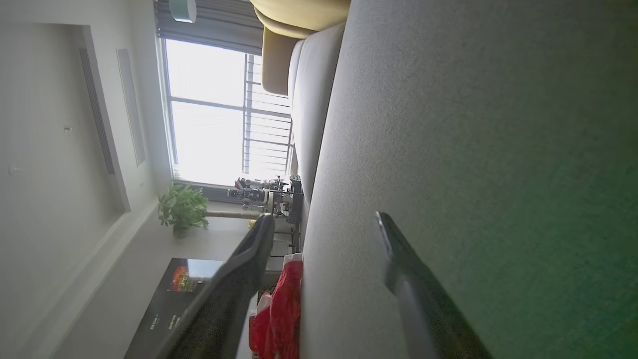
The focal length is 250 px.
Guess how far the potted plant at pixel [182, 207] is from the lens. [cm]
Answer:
335.9
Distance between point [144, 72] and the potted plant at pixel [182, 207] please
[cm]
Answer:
172.1
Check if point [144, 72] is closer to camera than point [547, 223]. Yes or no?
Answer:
No.
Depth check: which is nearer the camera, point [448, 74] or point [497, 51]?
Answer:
point [497, 51]
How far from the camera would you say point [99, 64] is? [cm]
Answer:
206.4
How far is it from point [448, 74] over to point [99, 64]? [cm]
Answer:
292.7
